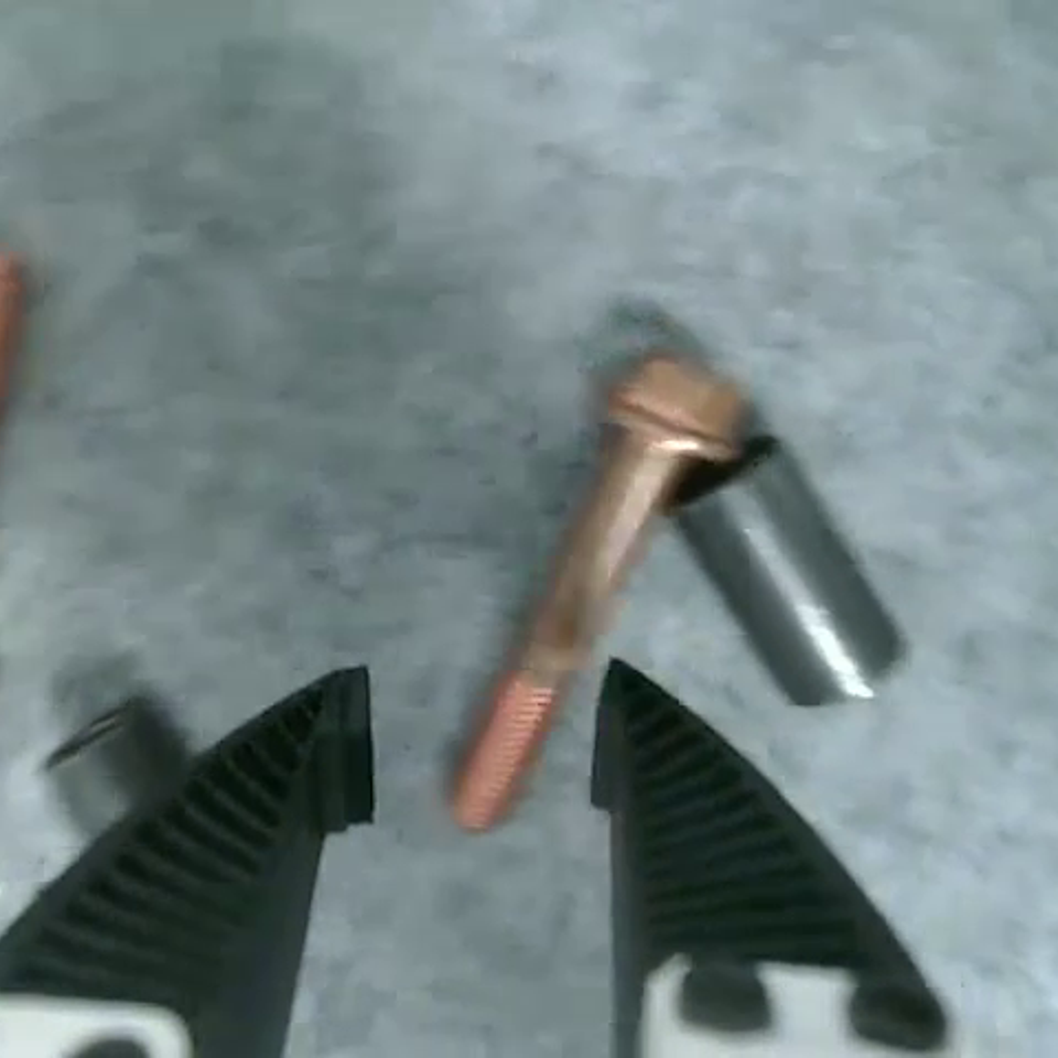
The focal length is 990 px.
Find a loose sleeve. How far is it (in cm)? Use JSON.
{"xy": [785, 578], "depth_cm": 12.9}
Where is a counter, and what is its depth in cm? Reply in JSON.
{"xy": [389, 197], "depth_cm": 13.9}
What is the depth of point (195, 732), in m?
0.16
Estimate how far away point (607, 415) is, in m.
0.13
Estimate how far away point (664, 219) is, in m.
0.14
